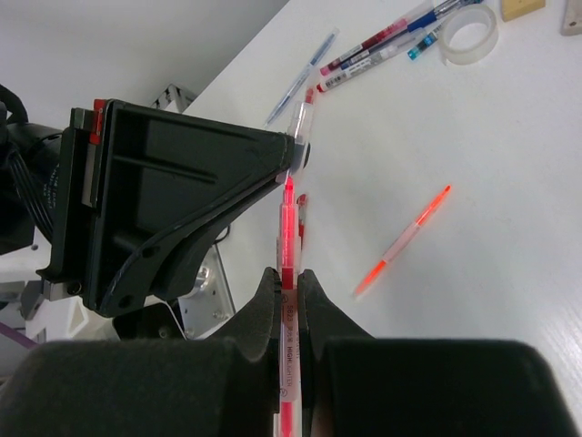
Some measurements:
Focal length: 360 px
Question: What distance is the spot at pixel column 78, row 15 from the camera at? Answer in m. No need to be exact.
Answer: roughly 0.52 m

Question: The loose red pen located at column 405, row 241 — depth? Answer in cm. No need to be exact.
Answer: roughly 34 cm

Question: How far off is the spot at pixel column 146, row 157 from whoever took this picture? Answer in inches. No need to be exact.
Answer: roughly 6 in

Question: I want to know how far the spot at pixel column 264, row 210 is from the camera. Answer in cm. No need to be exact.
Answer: roughly 46 cm

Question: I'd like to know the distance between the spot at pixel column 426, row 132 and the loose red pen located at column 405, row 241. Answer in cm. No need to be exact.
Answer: roughly 11 cm

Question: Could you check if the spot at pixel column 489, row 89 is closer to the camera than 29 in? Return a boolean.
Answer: true

